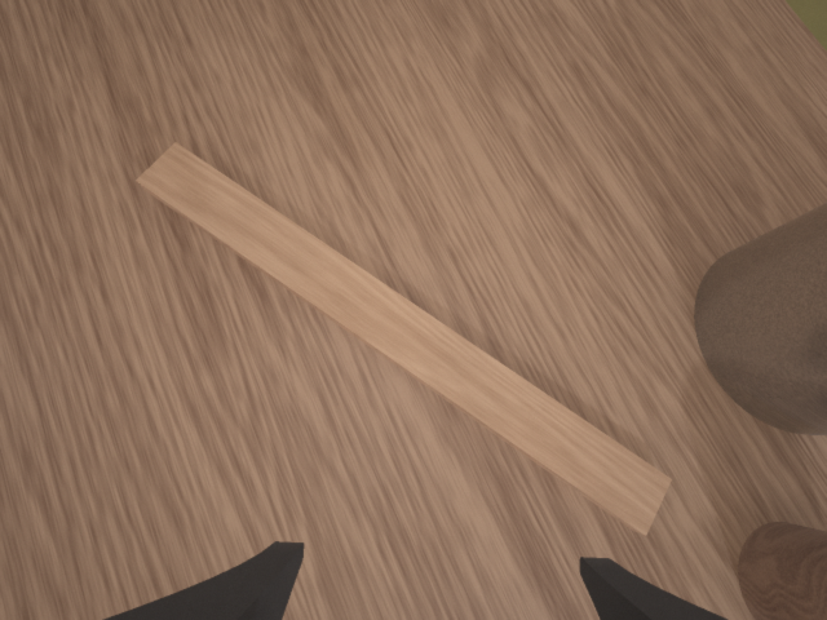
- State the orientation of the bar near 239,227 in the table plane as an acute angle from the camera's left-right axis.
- 34 degrees
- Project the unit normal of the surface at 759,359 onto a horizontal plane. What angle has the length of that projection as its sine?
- 90 degrees
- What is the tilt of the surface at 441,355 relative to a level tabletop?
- 0 degrees
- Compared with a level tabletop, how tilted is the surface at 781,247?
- 90 degrees
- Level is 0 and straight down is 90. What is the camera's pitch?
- 74 degrees
